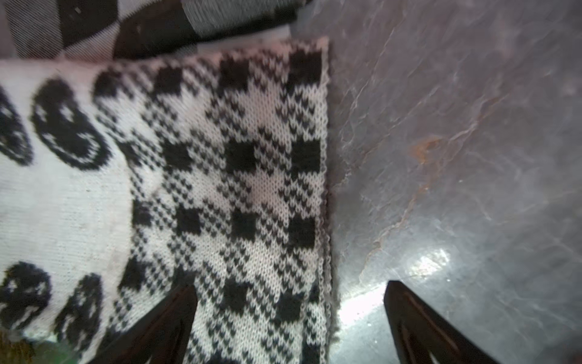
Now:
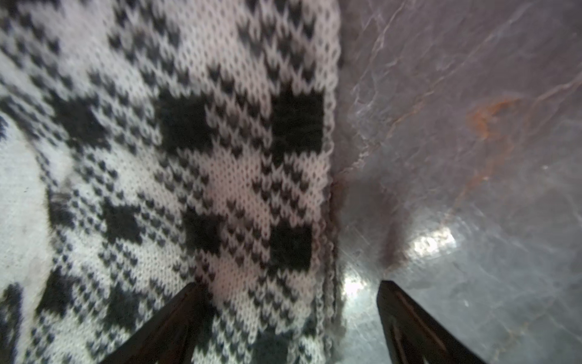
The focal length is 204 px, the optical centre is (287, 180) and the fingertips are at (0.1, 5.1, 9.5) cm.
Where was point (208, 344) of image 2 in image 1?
[243, 309]
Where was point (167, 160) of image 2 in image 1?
[226, 178]
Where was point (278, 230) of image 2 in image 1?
[294, 220]
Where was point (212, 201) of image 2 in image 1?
[251, 203]
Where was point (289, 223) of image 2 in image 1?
[300, 216]
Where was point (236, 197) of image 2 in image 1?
[268, 200]
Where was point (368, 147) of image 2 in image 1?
[351, 170]
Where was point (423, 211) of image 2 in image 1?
[389, 212]
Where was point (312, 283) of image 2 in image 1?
[316, 257]
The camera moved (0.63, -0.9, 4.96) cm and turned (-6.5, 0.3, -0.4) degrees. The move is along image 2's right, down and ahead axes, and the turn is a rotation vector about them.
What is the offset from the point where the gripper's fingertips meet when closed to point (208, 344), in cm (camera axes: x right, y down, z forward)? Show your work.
Same point in image 1: (243, 309)
Lens distortion: small
With the camera's turn undone = (243, 309) rotated by (6.5, -0.3, 0.4) degrees = (244, 278)
Shift in y = 278 - 344 = -66 px
Pixels from centre = 278 - 180 = 98 px
Depth = (focal length * move down - pixels from centre * move ahead) / shift = (204 * (-0.9) - 98 * 4.96) / (-66) = (-183.6 - 486.08) / (-66) = -669.68 / (-66) = 10.1 cm
Right of the camera: about -4.0 cm
Down from the camera: about 7.6 cm
From the fingertips = (right, down, depth) - fingertips = (-4.0, 7.6, 10.1) - (0.1, 5.1, 9.5) = (-4.1, 2.5, 0.6) cm
Would closing now pinch that exact spot? no
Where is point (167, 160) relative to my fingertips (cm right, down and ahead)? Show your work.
Same point in image 1: (226, 178)
Lens distortion: small
With the camera's turn undone = (226, 178) rotated by (6.5, -0.3, 0.4) degrees = (224, 154)
Shift in x = 224 - 167 = 57 px
Pixels from centre = 224 - 287 = -63 px
Depth = (focal length * move right - pixels from centre * move ahead) / shift = (204 * 0.63 - (-63) * 4.96) / 57 = (128.52 - (-312.48)) / 57 = 441 / 57 = 7.7 cm
Right of the camera = (x - centre x) * depth / focal length = (167 - 287) * 7.7 / 204 = -4.5 cm
Down from the camera = (y - centre y) * depth / focal length = (160 - 180) * 7.7 / 204 = -0.8 cm
From the fingertips = (right, down, depth) - fingertips = (-4.5, -0.8, 7.7) - (0.1, 5.1, 9.5) = (-4.6, -5.9, -1.8) cm
Would closing now pinch that exact spot? no
